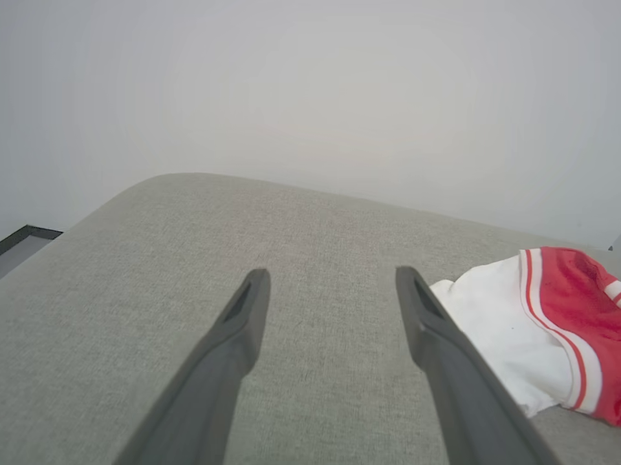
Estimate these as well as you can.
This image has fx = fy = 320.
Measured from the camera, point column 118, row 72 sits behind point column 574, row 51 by 0.116 m.
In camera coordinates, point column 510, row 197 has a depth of 0.593 m.
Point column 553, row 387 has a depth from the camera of 0.199 m.
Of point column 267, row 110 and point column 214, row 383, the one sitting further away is point column 267, row 110.
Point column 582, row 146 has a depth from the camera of 0.518 m.
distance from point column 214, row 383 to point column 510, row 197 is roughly 0.675 m
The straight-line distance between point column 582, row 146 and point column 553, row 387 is 0.525 m.
